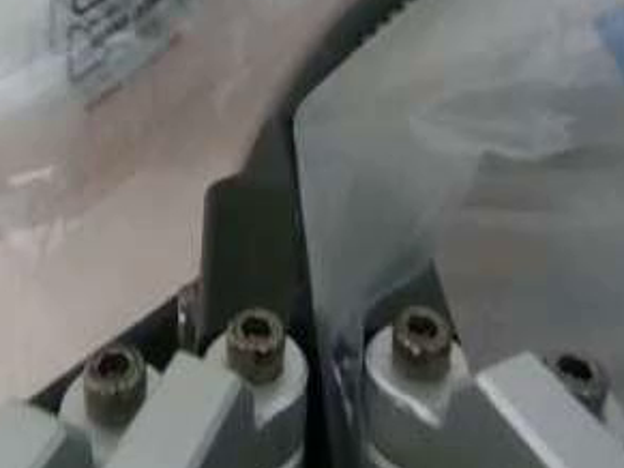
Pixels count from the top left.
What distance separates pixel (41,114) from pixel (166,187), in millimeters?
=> 153 mm
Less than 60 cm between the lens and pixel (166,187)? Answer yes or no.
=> Yes
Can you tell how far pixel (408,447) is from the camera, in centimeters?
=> 9.2 cm
